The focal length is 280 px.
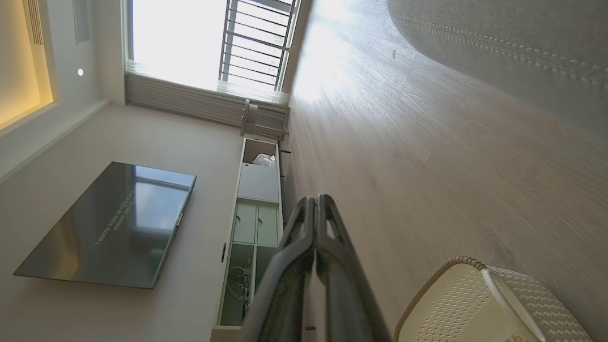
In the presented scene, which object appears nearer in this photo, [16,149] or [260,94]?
[16,149]

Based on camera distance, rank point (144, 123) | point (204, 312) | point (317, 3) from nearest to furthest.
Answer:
point (204, 312) → point (317, 3) → point (144, 123)

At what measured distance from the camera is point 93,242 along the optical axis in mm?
1806

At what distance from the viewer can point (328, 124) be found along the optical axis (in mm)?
1768

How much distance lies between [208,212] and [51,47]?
2150 millimetres

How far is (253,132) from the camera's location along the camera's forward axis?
3.393 metres

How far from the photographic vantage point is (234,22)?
337.8 centimetres

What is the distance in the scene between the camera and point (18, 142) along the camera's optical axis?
2432 mm

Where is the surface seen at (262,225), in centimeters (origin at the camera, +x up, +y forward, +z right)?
(-36.1, 188.0, -27.4)

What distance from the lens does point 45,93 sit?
108.16 inches

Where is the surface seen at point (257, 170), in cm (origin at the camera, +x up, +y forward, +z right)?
(0.1, 235.6, -38.4)

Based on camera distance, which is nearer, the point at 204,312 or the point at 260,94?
the point at 204,312

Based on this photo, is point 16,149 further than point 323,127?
Yes

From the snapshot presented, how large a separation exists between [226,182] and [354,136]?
175.2 centimetres

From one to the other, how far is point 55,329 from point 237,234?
985 mm

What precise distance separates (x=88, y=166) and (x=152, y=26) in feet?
6.172

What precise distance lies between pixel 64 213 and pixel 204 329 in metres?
1.273

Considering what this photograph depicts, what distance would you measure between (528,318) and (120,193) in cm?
252.0

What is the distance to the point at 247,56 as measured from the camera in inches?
141.82

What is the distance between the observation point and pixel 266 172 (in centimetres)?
235.9

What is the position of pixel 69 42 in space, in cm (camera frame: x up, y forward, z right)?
(129.4, 276.6, -235.5)

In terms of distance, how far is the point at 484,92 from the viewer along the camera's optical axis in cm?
61.0

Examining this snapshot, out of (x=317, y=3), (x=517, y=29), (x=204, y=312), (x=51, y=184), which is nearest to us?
(x=517, y=29)
